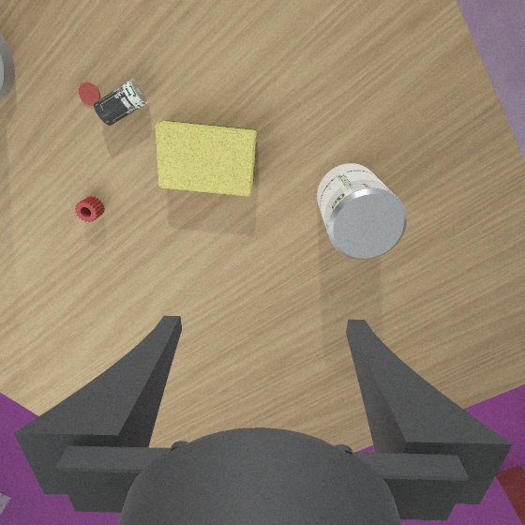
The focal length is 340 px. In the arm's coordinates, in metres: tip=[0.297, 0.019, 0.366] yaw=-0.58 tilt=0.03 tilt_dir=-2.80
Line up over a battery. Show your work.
Battery: pixel (120, 102)
Spot straight below the gripper: (271, 161)
Offset right in the picture ≈ -0.159 m
Offset up in the picture ≈ 0.062 m
Picture right, in the arm's axes = (cos(yaw), sin(yaw)) = (cos(-0.58), sin(-0.58)) = (0.836, -0.548)
Picture up, in the arm's axes = (-sin(yaw), cos(yaw)) = (0.548, 0.836)
Move = offset right × picture right + offset up × picture up = -0.159 × (0.836, -0.548) + 0.062 × (0.548, 0.836) = (-0.099, 0.139) m
Goal = tip + move = (0.297, 0.019) + (-0.099, 0.139) = (0.198, 0.158) m
Length of the move = √((-0.099)² + 0.139²) = 0.171 m
Lined up to begin with (within 0.02 m)? 0.171 ≥ 0.02, so no
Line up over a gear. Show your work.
Gear: pixel (85, 210)
Spot straight below the gripper: (271, 161)
Offset right in the picture ≈ -0.234 m
Offset up in the picture ≈ -0.064 m
Picture right, in the arm's axes = (cos(yaw), sin(yaw)) = (cos(-0.58), sin(-0.58)) = (0.836, -0.548)
Picture up, in the arm's axes = (-sin(yaw), cos(yaw)) = (0.548, 0.836)
Move = offset right × picture right + offset up × picture up = -0.234 × (0.836, -0.548) + (-0.064) × (0.548, 0.836) = (-0.231, 0.075) m
Goal = tip + move = (0.297, 0.019) + (-0.231, 0.075) = (0.066, 0.094) m
Length of the move = √((-0.231)² + 0.075²) = 0.243 m
Lined up to begin with (within 0.02 m)? 0.243 ≥ 0.02, so no
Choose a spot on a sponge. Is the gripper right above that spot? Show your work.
Sponge: pixel (205, 157)
Spot straight below the gripper: (271, 161)
Offset right in the picture ≈ -0.073 m
Offset up in the picture ≈ 0.009 m
Picture right, in the arm's axes = (cos(yaw), sin(yaw)) = (cos(-0.58), sin(-0.58)) = (0.836, -0.548)
Picture up, in the arm's axes = (-sin(yaw), cos(yaw)) = (0.548, 0.836)
Move = offset right × picture right + offset up × picture up = -0.073 × (0.836, -0.548) + 0.009 × (0.548, 0.836) = (-0.056, 0.048) m
Goal = tip + move = (0.297, 0.019) + (-0.056, 0.048) = (0.241, 0.067) m
Length of the move = √((-0.056)² + 0.048²) = 0.074 m
Lined up (within 0.02 m)? 0.074 ≥ 0.02, so no
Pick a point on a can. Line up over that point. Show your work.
Can: pixel (360, 212)
Spot straight below the gripper: (271, 161)
Offset right in the picture ≈ 0.084 m
Offset up in the picture ≈ -0.022 m
Picture right, in the arm's axes = (cos(yaw), sin(yaw)) = (cos(-0.58), sin(-0.58)) = (0.836, -0.548)
Picture up, in the arm's axes = (-sin(yaw), cos(yaw)) = (0.548, 0.836)
Move = offset right × picture right + offset up × picture up = 0.084 × (0.836, -0.548) + (-0.022) × (0.548, 0.836) = (0.058, -0.064) m
Goal = tip + move = (0.297, 0.019) + (0.058, -0.064) = (0.355, -0.045) m
Length of the move = √(0.058² + (-0.064)²) = 0.086 m
Lined up to begin with (within 0.02 m)? 0.086 ≥ 0.02, so no
